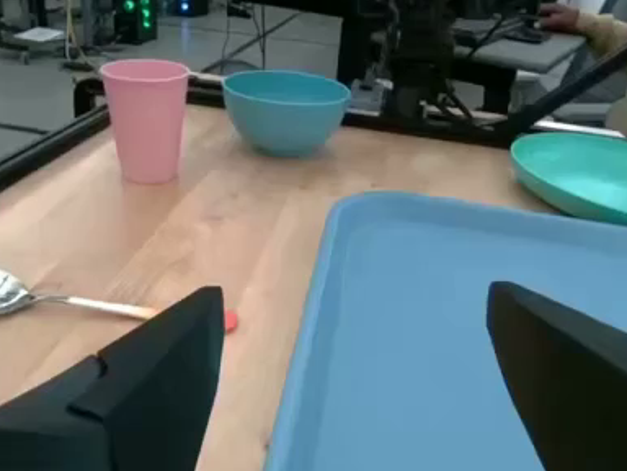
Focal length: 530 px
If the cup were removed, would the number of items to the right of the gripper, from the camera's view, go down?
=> No
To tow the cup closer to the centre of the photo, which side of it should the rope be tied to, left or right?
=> Right
